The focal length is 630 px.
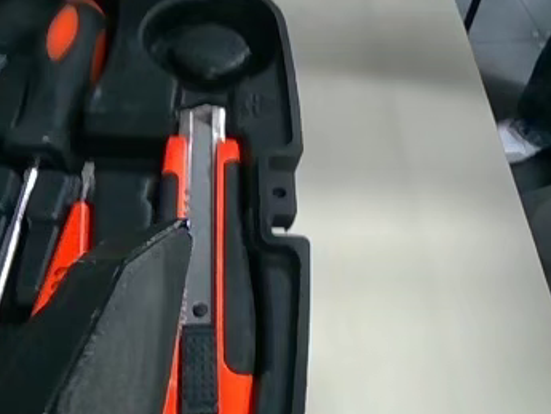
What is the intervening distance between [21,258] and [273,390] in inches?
3.74

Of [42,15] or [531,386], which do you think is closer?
[531,386]

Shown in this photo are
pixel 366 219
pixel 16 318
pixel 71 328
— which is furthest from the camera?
pixel 366 219

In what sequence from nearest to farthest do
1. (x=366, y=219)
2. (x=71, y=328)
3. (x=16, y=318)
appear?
(x=71, y=328) < (x=16, y=318) < (x=366, y=219)

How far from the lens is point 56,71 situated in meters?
0.260

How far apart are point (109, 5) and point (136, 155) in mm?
82

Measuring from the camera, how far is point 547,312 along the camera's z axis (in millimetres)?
244

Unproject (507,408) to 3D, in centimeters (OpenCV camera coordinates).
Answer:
(8.4, 7.3, 22.0)

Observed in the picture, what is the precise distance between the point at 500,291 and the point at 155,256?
0.632ft

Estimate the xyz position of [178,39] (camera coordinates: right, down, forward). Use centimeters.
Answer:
(-4.3, -7.5, 28.9)

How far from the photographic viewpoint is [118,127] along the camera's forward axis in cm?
25.4

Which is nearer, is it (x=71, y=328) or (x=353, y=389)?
(x=71, y=328)

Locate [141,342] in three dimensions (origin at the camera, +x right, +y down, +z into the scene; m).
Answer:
(-0.017, 0.017, 0.083)

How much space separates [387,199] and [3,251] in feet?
0.480

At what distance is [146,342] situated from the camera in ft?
0.278

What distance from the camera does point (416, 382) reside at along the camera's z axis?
0.224m

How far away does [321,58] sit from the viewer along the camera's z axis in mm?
312

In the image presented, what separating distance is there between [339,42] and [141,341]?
263mm

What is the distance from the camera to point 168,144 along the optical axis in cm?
24.9

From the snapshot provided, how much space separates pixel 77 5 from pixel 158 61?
0.138 ft

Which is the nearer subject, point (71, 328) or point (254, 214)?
point (71, 328)

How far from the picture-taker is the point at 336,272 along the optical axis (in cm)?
24.6

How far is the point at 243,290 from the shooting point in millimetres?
216
